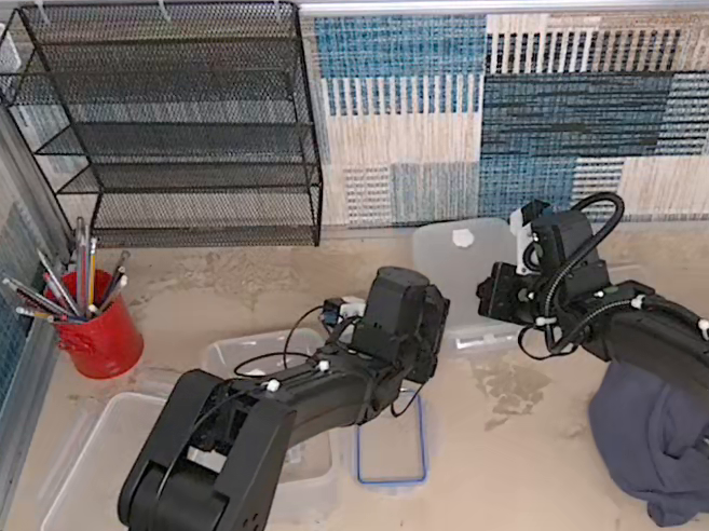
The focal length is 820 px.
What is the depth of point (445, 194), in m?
1.22
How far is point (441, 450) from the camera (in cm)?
99.5
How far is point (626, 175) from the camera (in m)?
1.21
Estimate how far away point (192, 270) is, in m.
1.19
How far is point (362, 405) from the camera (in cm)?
76.6
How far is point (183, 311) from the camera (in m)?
1.13
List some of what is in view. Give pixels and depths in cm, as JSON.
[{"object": "red pen cup", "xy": [98, 327], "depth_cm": 101.3}, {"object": "black mesh shelf rack", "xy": [162, 114], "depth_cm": 111.2}]
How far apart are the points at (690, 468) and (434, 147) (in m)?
0.55
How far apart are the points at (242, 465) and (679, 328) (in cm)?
38.8
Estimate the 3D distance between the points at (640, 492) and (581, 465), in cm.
8.1
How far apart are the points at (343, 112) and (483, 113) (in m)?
0.19
